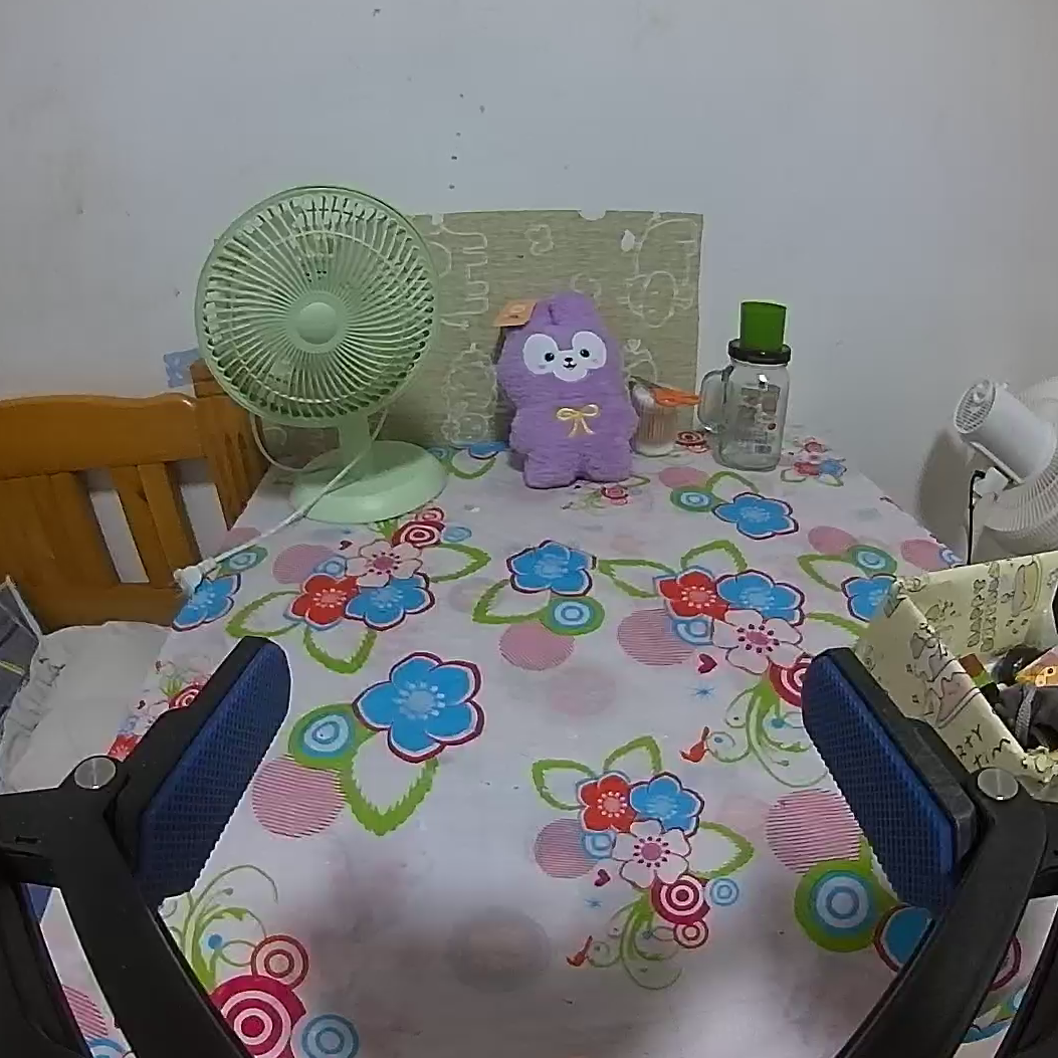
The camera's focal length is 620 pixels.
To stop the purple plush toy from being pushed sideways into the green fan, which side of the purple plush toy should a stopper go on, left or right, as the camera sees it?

left

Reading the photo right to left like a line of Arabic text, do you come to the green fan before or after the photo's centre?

after

